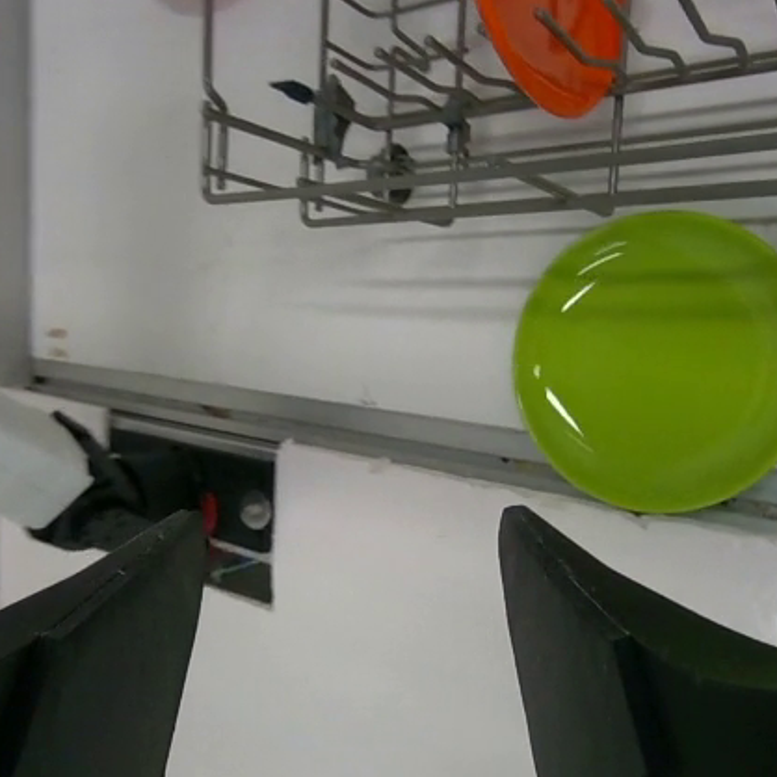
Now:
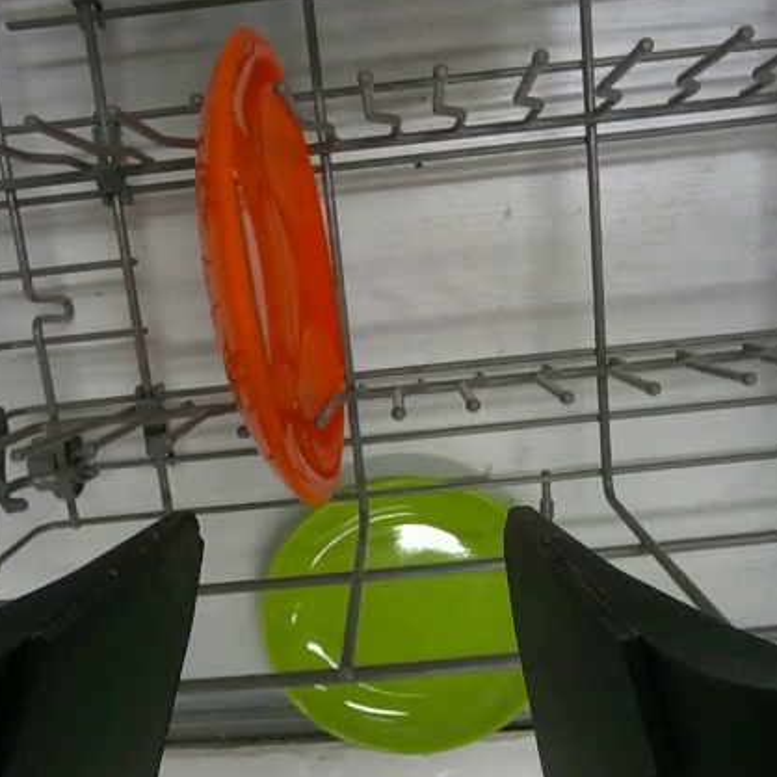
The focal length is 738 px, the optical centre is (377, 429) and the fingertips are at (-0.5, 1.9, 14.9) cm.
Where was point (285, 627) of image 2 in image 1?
[529, 378]
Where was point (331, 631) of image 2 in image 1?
[568, 388]
